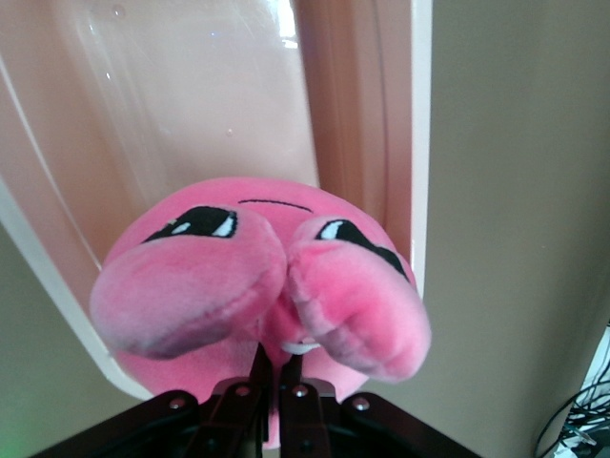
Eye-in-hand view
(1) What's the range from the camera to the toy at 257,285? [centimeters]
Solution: Approximately 11.0 centimeters.
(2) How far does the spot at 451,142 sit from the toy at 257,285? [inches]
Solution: Approximately 13.1 inches.
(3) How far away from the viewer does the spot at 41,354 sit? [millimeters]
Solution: Approximately 397 millimeters.
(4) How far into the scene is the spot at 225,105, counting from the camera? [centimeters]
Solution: Approximately 31.5 centimeters.
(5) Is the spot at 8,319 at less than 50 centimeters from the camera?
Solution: Yes.
